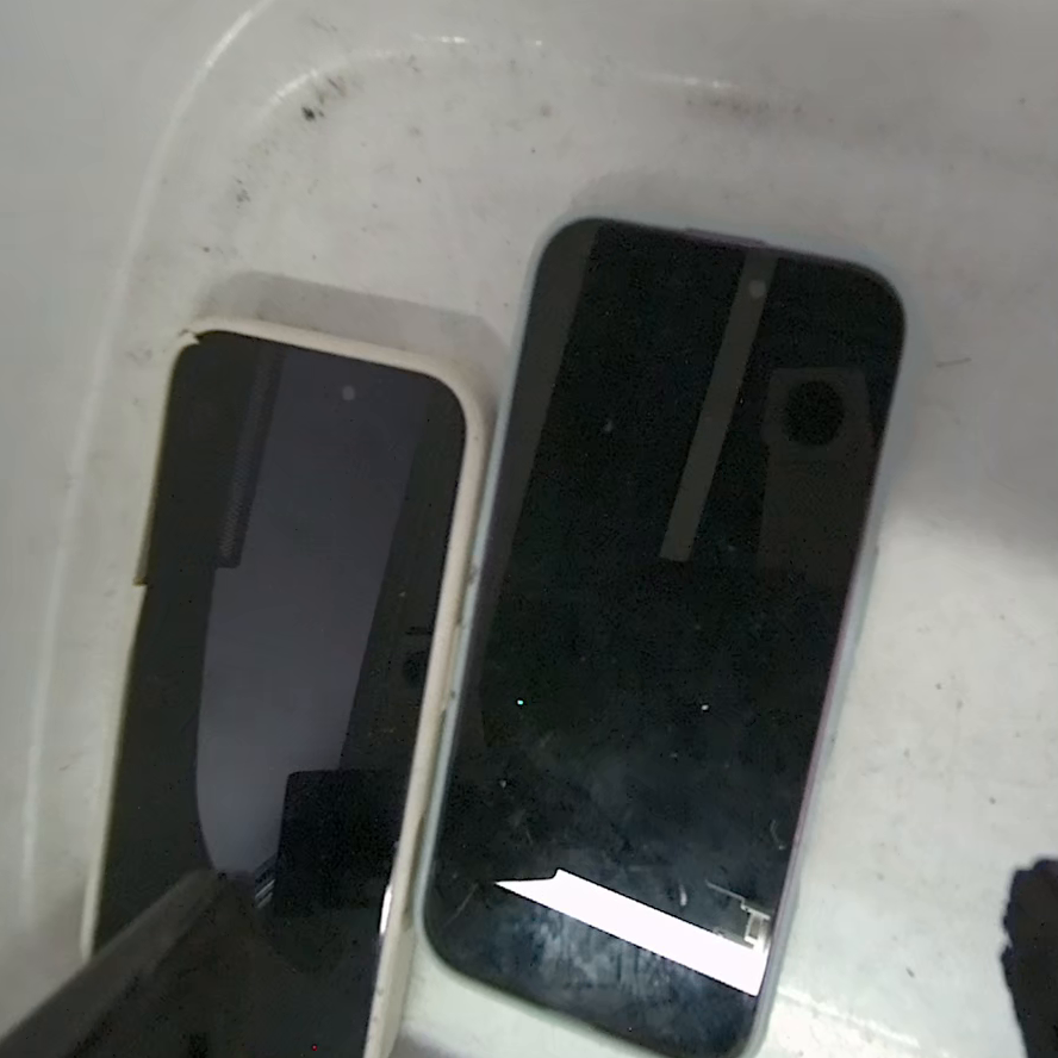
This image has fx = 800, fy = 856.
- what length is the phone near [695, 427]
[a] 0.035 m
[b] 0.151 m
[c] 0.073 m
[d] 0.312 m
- b
